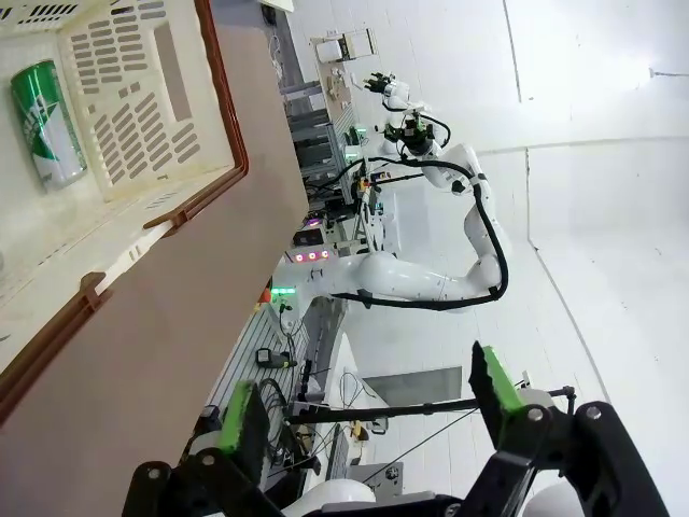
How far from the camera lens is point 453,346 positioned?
11.362 feet

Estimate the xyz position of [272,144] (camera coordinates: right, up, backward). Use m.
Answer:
(-0.215, 0.359, -1.005)

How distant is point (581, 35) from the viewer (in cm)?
301.0

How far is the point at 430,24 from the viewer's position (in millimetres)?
3401

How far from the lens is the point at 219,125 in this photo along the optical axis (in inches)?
13.76

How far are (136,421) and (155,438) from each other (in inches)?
1.79

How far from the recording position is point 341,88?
293.0 cm

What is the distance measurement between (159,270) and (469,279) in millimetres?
833

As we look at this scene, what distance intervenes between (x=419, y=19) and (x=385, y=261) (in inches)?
139.32

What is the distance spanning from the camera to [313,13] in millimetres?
3577

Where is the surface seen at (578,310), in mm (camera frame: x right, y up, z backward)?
(2093, -313, -3174)

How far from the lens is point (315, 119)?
2.951 m

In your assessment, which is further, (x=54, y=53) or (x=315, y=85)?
(x=315, y=85)

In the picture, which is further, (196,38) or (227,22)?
(227,22)

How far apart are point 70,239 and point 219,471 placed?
1.204 ft

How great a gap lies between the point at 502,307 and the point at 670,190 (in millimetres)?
2803

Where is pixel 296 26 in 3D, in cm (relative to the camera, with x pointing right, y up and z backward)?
(-61.6, 278.5, -369.3)

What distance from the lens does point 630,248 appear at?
141.43 inches

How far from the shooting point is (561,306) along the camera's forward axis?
332.0 centimetres

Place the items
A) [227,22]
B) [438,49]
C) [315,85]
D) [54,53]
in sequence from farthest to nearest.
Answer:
1. [438,49]
2. [315,85]
3. [227,22]
4. [54,53]

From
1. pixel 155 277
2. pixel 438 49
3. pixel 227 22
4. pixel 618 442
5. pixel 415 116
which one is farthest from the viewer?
pixel 438 49

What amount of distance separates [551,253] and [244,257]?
4132 mm

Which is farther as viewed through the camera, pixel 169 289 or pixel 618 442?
pixel 169 289
